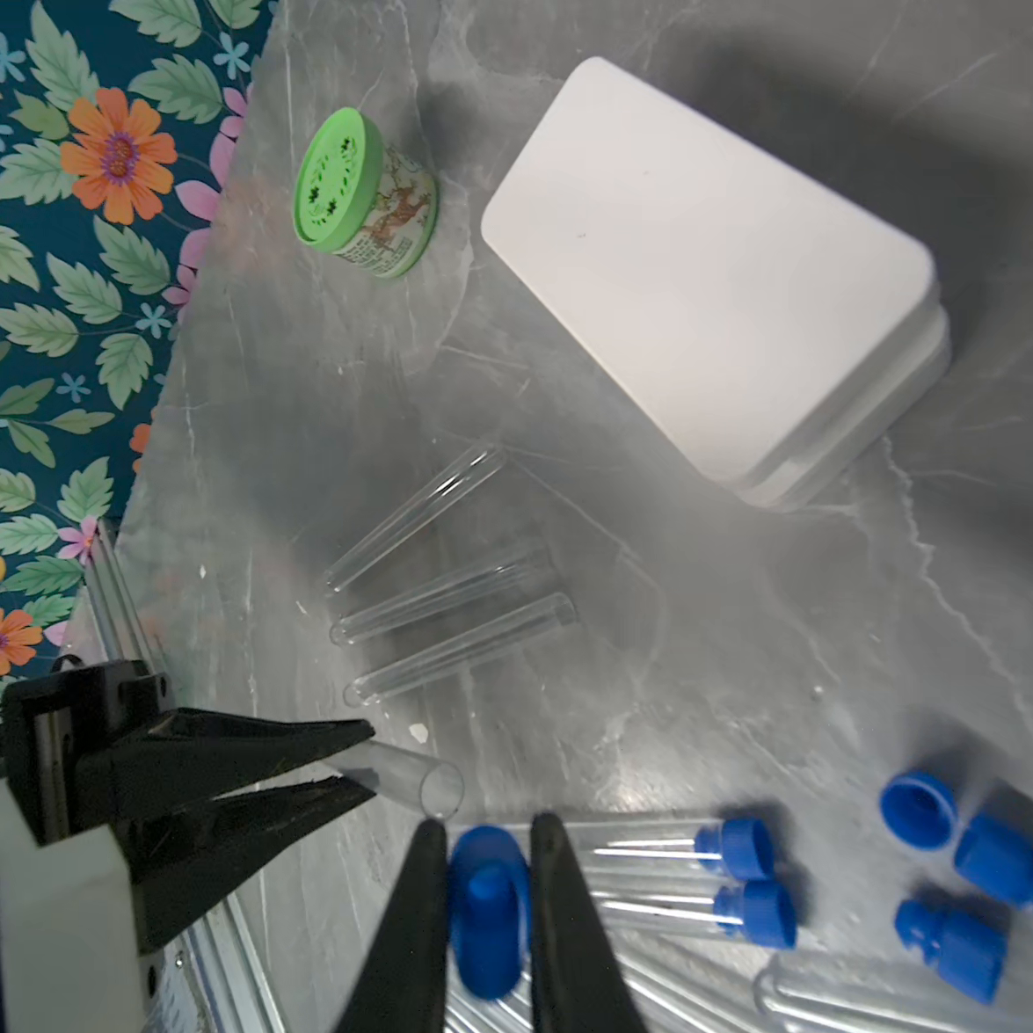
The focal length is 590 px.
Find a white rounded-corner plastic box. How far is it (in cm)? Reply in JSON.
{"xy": [746, 298], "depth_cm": 15.3}
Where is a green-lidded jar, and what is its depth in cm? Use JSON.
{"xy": [366, 200], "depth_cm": 29.7}
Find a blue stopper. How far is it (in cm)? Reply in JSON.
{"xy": [999, 859], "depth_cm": 13.7}
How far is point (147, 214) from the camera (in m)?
0.58
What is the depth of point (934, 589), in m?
0.16
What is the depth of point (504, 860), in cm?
8.6
